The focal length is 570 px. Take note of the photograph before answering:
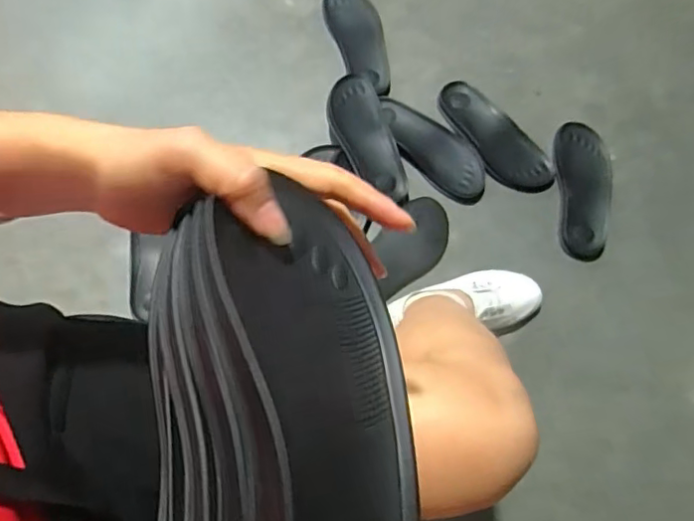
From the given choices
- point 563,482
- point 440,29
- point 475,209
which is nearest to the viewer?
point 563,482

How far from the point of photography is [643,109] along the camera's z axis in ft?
3.25

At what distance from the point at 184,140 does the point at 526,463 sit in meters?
0.33

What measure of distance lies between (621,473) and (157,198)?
785 mm

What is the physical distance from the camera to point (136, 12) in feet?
3.31

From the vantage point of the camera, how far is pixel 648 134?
97.4 centimetres

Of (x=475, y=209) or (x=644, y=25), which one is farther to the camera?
(x=644, y=25)

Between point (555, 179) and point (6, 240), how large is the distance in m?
0.84

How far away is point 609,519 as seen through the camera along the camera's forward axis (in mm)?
788

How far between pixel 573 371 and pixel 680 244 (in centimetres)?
29.4

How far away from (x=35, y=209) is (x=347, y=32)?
794 millimetres

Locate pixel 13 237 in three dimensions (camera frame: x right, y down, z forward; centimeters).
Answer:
(-48.5, -3.4, 83.1)

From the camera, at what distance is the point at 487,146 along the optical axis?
3.073ft

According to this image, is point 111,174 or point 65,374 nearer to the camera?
point 111,174

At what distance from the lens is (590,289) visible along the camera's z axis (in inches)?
35.02

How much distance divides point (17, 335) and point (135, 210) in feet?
0.59

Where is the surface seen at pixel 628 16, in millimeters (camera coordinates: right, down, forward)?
(516, -446, 1046)

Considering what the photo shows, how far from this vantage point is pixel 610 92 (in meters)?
1.00

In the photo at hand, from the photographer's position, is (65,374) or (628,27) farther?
(628,27)

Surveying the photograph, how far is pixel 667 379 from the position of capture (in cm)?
83.8

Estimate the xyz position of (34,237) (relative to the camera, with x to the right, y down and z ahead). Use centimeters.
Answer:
(-45.5, -3.4, 83.3)

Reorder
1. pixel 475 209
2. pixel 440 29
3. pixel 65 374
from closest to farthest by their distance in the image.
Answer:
pixel 65 374 < pixel 475 209 < pixel 440 29

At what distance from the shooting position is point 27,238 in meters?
0.83
